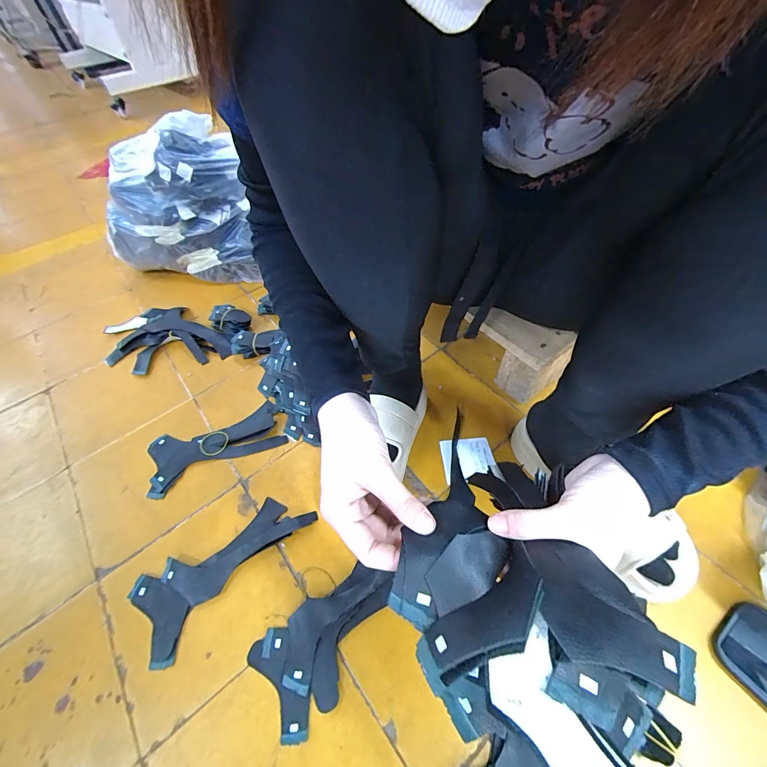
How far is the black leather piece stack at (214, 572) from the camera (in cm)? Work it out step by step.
Opposite edges: (313, 512), (154, 671)
Actual span ≈ 28.7 cm
Span in the image = √((313 - 154)² + (671 - 512)²) = 225 px
Focal length ≈ 350 px
Depth = focal length × actual span / span in the image = 350 × 28.7 / 225 = 44.6 cm
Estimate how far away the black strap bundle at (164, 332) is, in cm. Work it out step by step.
Opposite edges: (105, 360), (227, 338)
Actual span ≈ 24.3 cm
Span in the image = √((227 - 105)² + (360 - 338)²) = 124 px
Depth = focal length × actual span / span in the image = 350 × 24.3 / 124 = 68.6 cm
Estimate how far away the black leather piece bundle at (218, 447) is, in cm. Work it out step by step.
Opposite edges: (146, 496), (285, 435)
Actual span ≈ 23.8 cm
Span in the image = √((285 - 146)² + (496 - 435)²) = 152 px
Depth = focal length × actual span / span in the image = 350 × 23.8 / 152 = 54.8 cm
